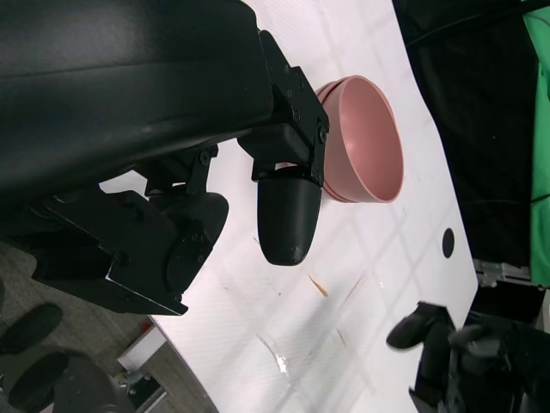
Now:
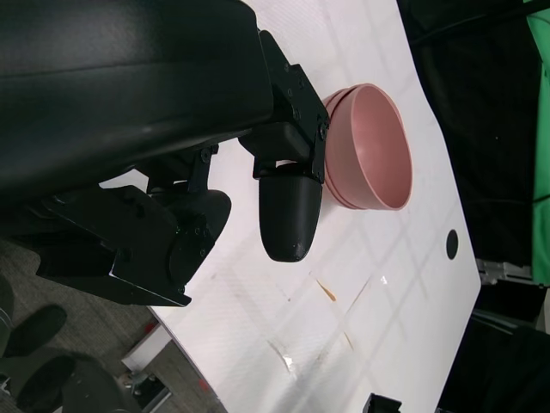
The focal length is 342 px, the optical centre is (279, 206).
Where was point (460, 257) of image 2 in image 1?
[456, 256]
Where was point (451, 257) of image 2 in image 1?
[447, 256]
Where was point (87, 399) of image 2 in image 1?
[78, 395]
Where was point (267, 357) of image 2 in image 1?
[257, 351]
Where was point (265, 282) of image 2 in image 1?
[255, 276]
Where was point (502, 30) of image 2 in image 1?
[498, 29]
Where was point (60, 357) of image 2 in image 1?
[53, 354]
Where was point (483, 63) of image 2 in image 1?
[480, 62]
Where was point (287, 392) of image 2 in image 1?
[277, 388]
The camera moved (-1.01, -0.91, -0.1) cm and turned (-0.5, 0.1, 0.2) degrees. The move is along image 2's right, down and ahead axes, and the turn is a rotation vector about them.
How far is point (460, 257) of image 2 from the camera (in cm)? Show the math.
Same point in image 1: (456, 256)
Lens distortion: small
Corrected for the turn = (456, 256) rotated by (0.5, -0.1, -0.2) degrees = (455, 252)
Shift in x = 455 − 460 = -5 px, too small to triangulate
Depth ≈ 69.2 cm
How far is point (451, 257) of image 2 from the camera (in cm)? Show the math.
Same point in image 1: (447, 256)
Lens distortion: small
Corrected for the turn = (447, 256) rotated by (0.5, -0.1, -0.2) degrees = (446, 252)
Shift in x = 446 − 451 = -5 px, too small to triangulate
Depth ≈ 66.0 cm
